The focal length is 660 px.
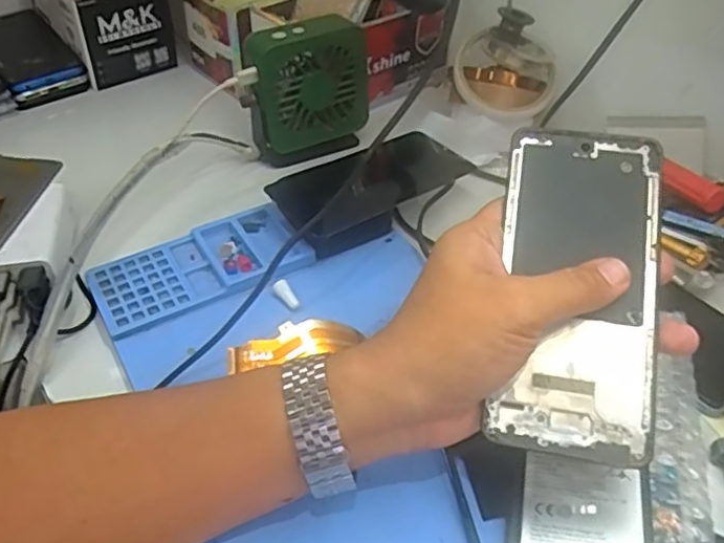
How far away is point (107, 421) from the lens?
0.307 metres

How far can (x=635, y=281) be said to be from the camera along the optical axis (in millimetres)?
321

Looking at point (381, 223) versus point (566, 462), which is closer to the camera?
point (566, 462)

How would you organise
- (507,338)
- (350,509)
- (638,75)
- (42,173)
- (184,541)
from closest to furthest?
(507,338) → (184,541) → (350,509) → (42,173) → (638,75)

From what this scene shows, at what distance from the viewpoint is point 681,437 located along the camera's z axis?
37.5 cm

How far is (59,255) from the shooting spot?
1.474ft

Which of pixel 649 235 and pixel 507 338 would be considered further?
pixel 649 235

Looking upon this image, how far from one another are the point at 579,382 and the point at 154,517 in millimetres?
202

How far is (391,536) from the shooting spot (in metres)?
0.336

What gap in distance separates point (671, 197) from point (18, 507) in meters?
0.471

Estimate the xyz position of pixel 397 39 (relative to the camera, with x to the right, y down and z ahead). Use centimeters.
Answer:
(3.4, -22.1, 63.0)

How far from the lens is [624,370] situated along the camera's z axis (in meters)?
0.311

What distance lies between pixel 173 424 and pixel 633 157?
0.263m

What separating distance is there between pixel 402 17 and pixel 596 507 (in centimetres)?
46.4

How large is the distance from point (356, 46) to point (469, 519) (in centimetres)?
37.7

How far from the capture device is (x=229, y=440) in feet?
0.971

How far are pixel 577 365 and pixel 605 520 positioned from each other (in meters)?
0.082

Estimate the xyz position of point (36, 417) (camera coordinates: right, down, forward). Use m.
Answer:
(-0.157, 0.071, 0.315)

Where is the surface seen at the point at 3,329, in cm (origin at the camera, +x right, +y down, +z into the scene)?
(-23.3, 3.8, 42.2)

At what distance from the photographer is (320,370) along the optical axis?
30.4cm

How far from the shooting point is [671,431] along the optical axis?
376 mm

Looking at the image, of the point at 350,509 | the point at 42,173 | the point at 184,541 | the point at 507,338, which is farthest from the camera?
the point at 42,173

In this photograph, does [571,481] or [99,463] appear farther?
[571,481]
